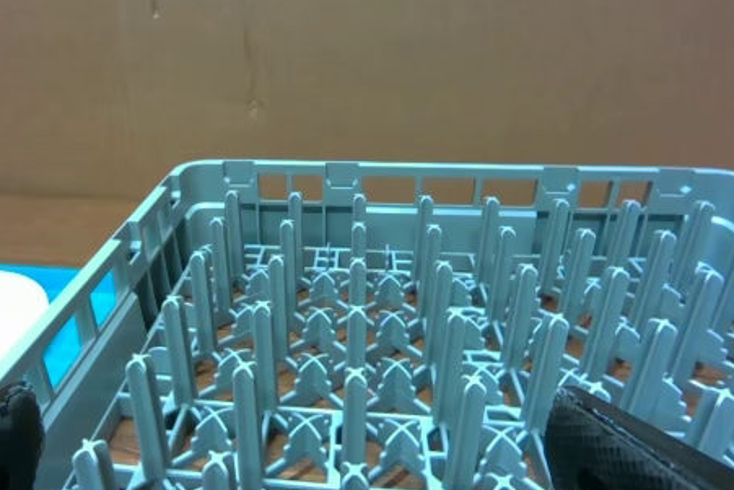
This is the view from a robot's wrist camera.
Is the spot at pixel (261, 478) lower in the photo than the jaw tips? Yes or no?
yes
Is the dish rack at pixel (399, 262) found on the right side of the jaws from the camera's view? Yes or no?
yes
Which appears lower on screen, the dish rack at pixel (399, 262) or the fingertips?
the fingertips
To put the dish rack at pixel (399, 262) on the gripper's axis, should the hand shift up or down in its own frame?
down
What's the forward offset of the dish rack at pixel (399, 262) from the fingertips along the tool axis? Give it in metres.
approximately 0.34 m
